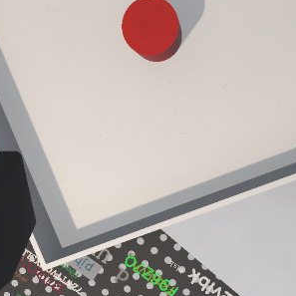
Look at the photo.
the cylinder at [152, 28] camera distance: 267 millimetres
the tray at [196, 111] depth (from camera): 305 millimetres
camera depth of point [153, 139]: 312 millimetres
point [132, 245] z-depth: 328 millimetres
